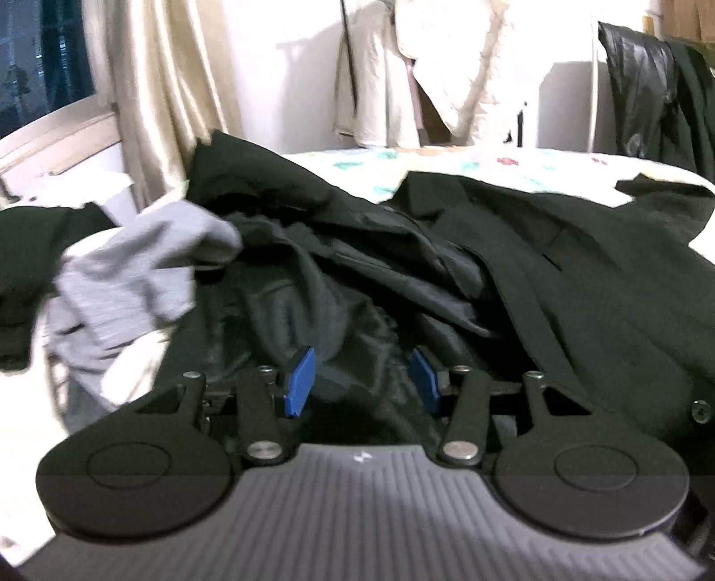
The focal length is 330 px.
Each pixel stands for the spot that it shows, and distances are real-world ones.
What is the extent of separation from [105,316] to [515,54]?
0.951m

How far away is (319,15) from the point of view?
40.48 inches

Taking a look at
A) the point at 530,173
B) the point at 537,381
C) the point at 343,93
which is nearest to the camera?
the point at 537,381

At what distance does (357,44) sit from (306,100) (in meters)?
0.468

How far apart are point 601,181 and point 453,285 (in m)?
0.531

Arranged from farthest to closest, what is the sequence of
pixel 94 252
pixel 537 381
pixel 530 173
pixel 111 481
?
pixel 530 173
pixel 94 252
pixel 537 381
pixel 111 481

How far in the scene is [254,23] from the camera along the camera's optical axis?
1.055 metres

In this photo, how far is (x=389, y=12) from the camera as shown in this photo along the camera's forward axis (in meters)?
0.713

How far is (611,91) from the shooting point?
2.461ft

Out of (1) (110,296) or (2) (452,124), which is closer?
(1) (110,296)

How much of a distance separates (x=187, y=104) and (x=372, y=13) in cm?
65.9

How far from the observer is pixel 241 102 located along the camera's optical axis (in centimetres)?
128.2

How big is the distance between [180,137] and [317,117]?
644 mm

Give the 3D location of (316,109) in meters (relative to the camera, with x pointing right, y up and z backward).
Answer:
(-0.204, 0.738, -1.298)

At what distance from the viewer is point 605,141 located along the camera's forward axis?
884mm

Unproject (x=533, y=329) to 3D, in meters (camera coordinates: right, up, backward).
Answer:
(0.111, -0.032, -0.197)

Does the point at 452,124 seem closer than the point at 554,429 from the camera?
No

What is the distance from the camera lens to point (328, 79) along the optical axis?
121.2cm

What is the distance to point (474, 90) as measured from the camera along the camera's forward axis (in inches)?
30.89

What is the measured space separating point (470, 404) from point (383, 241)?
0.181 meters

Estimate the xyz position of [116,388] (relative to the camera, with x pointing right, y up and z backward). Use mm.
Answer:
(-175, -76, -179)

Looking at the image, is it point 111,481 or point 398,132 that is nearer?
point 111,481

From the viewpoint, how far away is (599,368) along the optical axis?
0.594 feet
